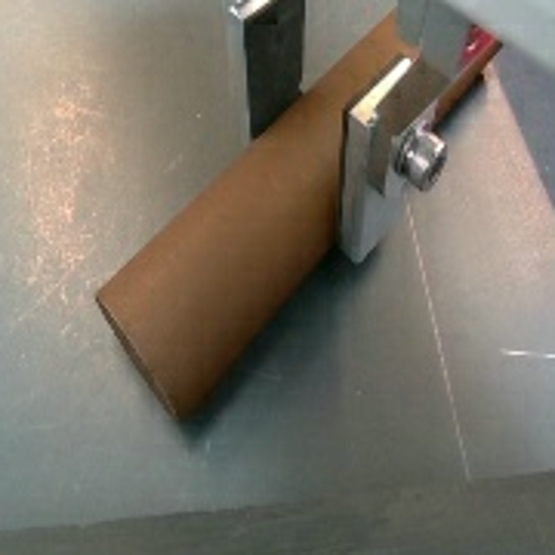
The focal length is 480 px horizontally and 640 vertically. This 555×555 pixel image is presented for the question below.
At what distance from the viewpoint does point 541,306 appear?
0.449 feet

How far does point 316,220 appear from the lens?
13.9cm

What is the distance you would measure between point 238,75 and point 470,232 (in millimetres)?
80

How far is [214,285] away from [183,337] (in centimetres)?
1.2

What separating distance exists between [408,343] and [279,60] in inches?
2.95

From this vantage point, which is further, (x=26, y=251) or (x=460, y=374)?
(x=26, y=251)

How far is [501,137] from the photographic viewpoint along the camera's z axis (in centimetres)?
16.4

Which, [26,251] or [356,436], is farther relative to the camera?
[26,251]

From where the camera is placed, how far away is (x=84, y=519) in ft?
0.388

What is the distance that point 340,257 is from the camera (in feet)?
0.480

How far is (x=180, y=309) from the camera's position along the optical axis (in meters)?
0.119

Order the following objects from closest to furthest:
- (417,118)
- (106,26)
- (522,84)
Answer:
(417,118)
(522,84)
(106,26)

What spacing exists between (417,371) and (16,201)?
13.3 cm

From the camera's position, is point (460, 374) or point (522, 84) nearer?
point (460, 374)

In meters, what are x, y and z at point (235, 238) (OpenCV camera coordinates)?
(-0.011, -0.007, 0.125)

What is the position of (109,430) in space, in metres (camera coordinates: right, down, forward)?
(-0.044, 0.030, 0.127)

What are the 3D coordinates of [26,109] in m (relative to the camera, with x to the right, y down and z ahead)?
(-0.092, -0.046, 0.177)

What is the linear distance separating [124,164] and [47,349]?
0.054 m

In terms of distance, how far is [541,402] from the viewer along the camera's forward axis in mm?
125

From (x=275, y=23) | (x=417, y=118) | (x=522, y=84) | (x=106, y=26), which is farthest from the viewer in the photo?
(x=106, y=26)

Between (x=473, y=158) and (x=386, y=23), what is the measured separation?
48mm

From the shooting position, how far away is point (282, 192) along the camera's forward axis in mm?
134

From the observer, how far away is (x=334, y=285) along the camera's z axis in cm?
14.2
